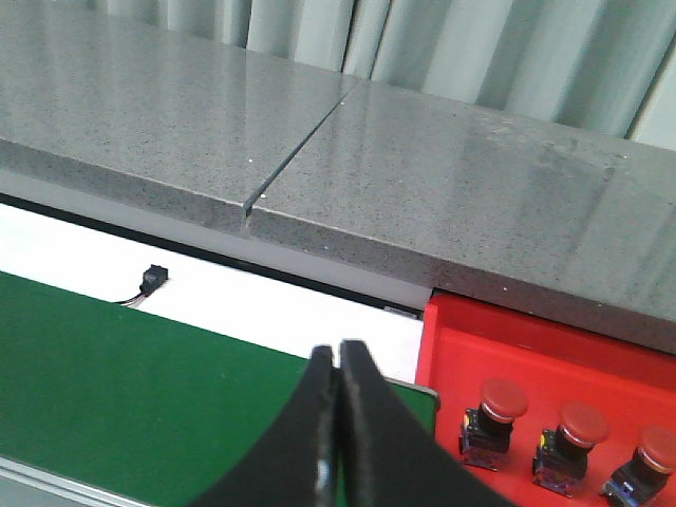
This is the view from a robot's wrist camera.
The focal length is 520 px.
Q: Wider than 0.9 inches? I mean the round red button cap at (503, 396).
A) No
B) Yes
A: B
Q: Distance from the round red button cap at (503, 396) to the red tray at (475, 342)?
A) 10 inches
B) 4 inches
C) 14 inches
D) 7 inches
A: D
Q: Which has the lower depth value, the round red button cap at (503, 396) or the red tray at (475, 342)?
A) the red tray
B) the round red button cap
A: B
